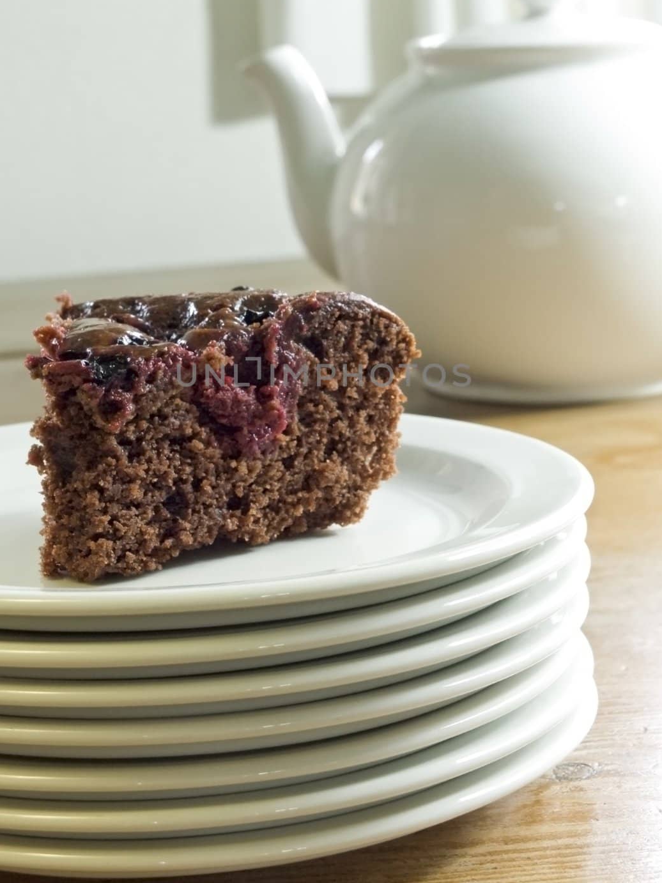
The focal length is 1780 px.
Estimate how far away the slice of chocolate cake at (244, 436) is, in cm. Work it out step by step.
Edges: (30, 434), (399, 434)
Real size ≈ 9.0 cm
Apparent size = 399 - 30 = 369 px
Depth = focal length · real size / apparent size = 1780 · 9.0 / 369 = 43.4 cm
